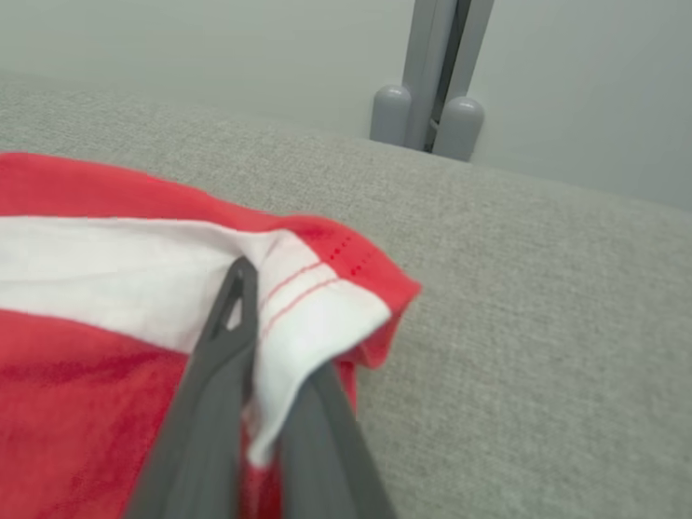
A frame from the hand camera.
What distance separates the spot at pixel (28, 47) from the camera?

0.631 m.

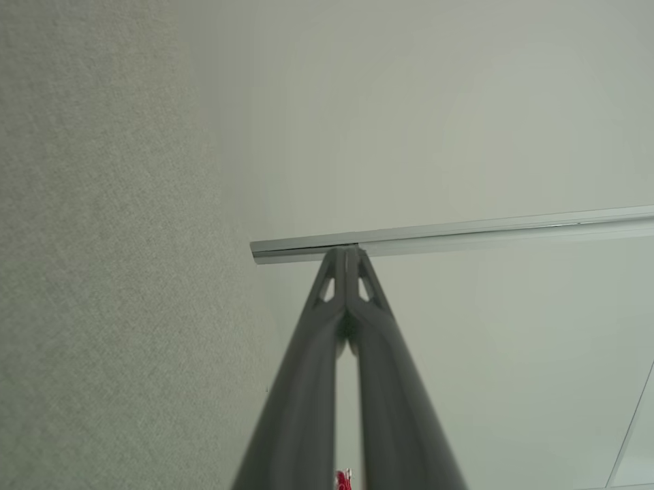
What distance separates the spot at pixel (35, 113) from the camera?

0.171 m.

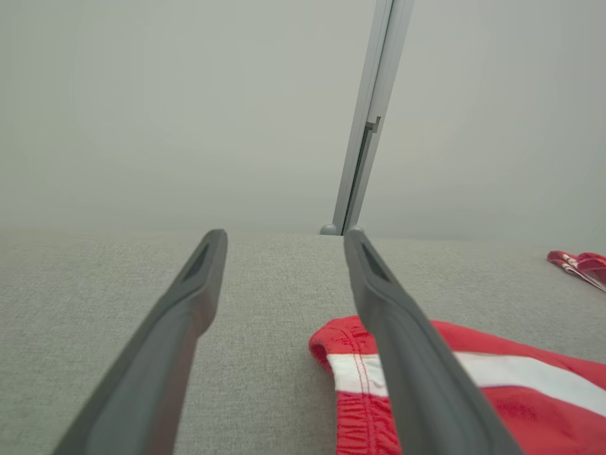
What distance separates the spot at pixel (267, 193) from the camera?

0.719 m.

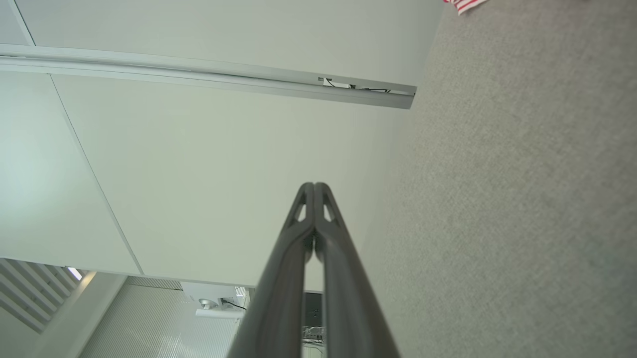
What distance separates the spot at pixel (453, 304) from the camera?

0.211 m.

